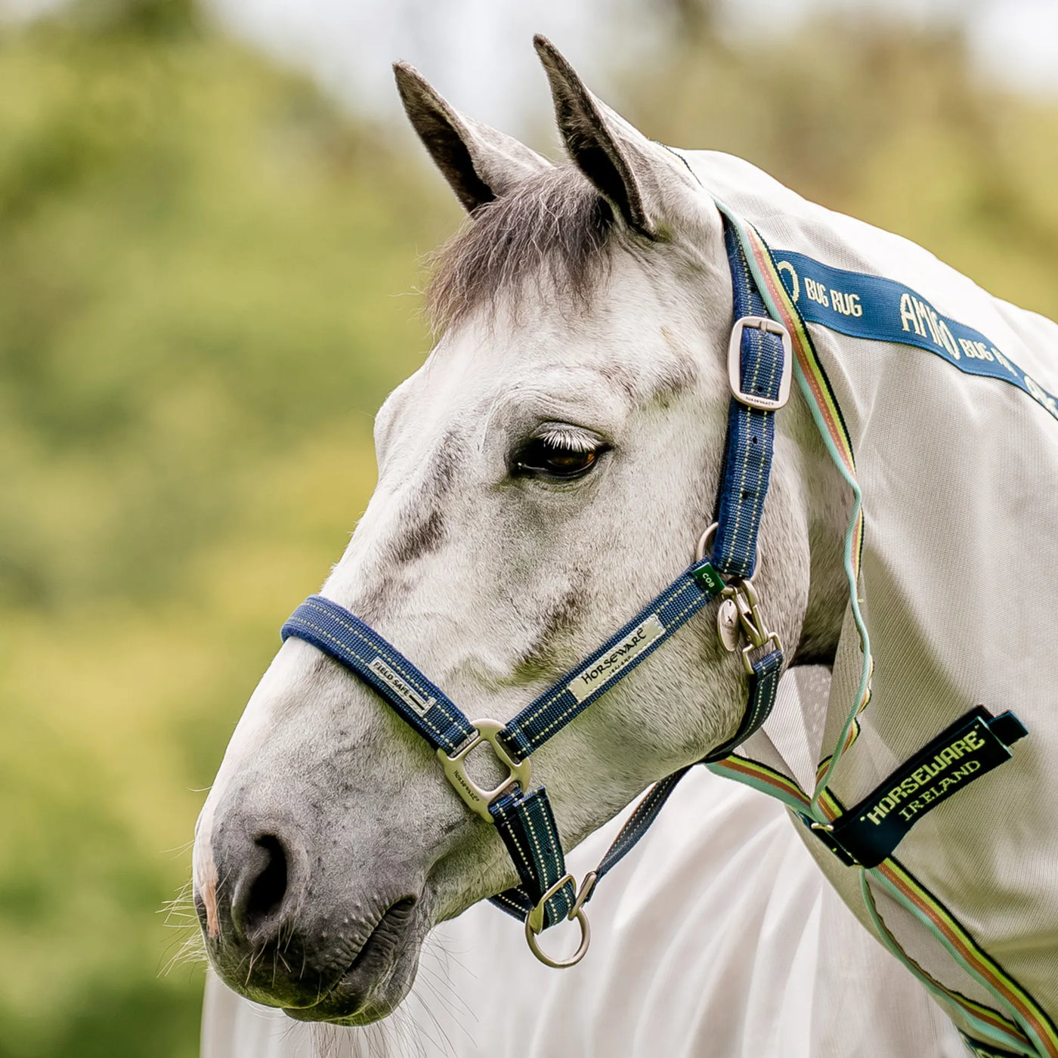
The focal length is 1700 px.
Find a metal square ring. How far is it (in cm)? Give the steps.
Pixel: (737, 364)
Opposite edges: (754, 317), (764, 410)
Size in the image = √((764 - 754)² + (410 - 317)²) = 94 px
Physical size ≈ 5.7 cm
Distance from the camera = focal length · physical size / size in the image = 1700 · 5.7 / 94 = 103.1 cm
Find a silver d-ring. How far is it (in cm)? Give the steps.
Pixel: (539, 926)
Opposite edges: (552, 886), (561, 969)
Size in the image = √((561 - 552)² + (969 - 886)²) = 83 px
Physical size ≈ 5.1 cm
Distance from the camera = focal length · physical size / size in the image = 1700 · 5.1 / 83 = 104.5 cm
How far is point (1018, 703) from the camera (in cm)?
102.9
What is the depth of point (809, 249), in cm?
108.2
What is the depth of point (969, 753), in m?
1.027
